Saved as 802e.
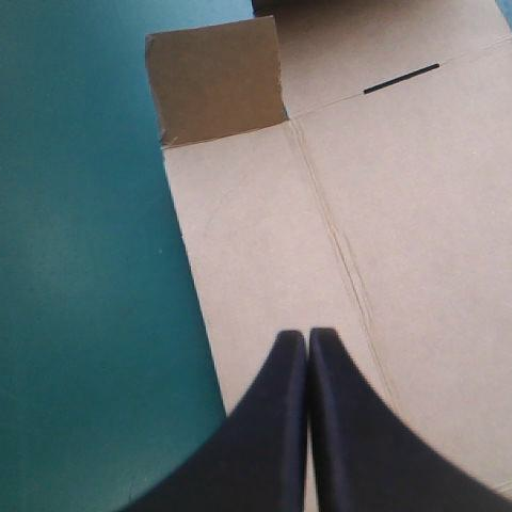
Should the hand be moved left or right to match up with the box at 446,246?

right

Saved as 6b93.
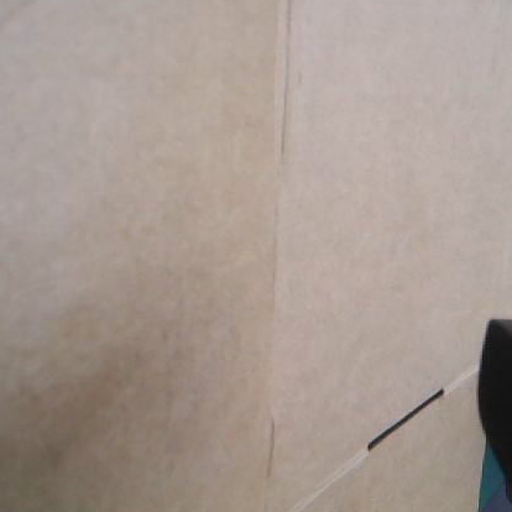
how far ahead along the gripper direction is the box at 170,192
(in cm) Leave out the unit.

3.3

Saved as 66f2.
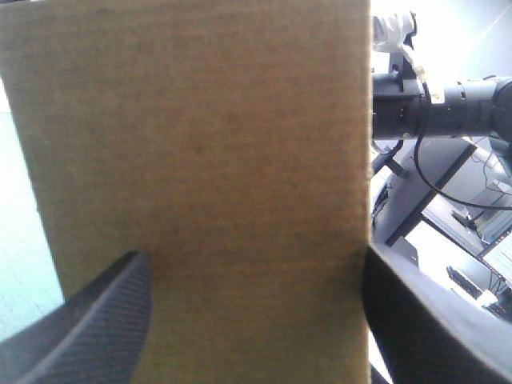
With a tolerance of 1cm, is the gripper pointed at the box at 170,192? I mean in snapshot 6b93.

Nope

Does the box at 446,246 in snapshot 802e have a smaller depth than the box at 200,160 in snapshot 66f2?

Nope

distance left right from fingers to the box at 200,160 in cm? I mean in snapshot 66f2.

left 1.6

